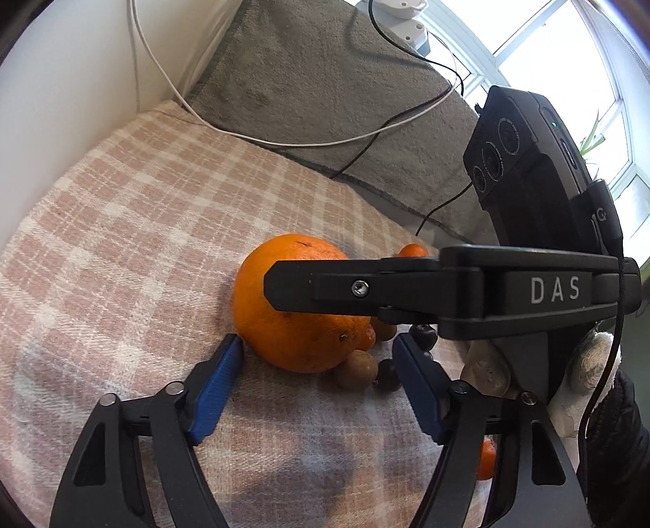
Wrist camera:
- Farther one, the plaid cloth at (x=118, y=252) or pixel (x=443, y=109)?
- pixel (x=443, y=109)
- Please compare pixel (x=297, y=379) and pixel (x=232, y=112) and say which is nearer to the camera.
- pixel (x=297, y=379)
- What's the range from the camera to pixel (x=305, y=136)?
- 27.5 centimeters
- Check the photo: how much farther is pixel (x=196, y=174) than pixel (x=470, y=149)?
- 4.7 centimeters
- Looking at this photo, what's the depth of pixel (x=174, y=289)?
- 11.7 centimeters
